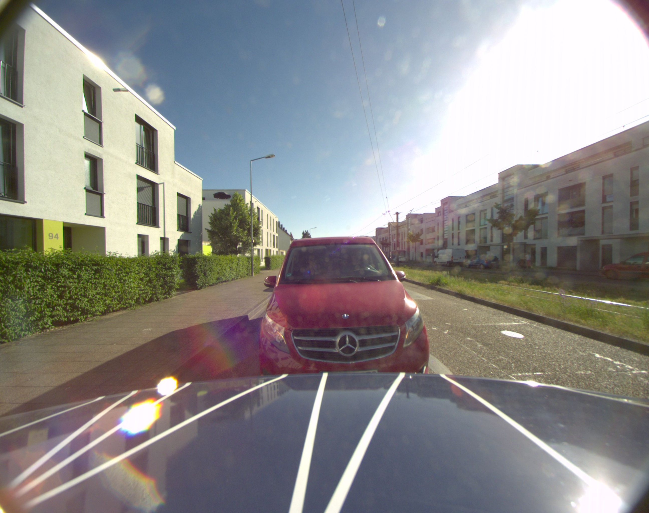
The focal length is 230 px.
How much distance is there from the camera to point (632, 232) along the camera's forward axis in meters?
18.7

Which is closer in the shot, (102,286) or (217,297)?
(102,286)

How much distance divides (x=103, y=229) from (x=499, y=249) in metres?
40.9

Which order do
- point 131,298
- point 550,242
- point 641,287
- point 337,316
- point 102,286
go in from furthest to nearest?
point 550,242, point 641,287, point 131,298, point 102,286, point 337,316

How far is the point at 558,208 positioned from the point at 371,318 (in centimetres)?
3371

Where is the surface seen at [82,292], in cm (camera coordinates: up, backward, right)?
(-72, -490, -524)

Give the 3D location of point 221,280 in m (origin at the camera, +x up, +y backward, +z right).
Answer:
(-1.13, -11.81, -5.41)

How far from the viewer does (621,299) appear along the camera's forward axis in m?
8.07

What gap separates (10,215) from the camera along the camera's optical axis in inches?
254

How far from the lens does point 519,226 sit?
21142 mm

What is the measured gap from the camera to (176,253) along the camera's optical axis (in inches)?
539

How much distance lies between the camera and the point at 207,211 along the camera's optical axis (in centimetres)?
2293

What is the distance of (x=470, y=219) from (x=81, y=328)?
47279mm

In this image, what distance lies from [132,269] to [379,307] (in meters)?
6.84

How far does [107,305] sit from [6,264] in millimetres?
2211

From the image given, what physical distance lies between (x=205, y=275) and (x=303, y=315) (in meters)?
9.26

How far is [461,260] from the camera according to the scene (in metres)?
30.8

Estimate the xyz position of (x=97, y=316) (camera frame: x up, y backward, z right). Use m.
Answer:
(-1.30, -5.21, -5.23)

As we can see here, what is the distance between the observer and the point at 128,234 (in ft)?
34.0

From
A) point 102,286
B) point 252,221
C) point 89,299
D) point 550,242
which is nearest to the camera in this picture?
point 89,299

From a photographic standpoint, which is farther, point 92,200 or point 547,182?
point 547,182

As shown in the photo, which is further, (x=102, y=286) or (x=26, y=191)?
(x=26, y=191)

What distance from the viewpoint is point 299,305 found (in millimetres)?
2638
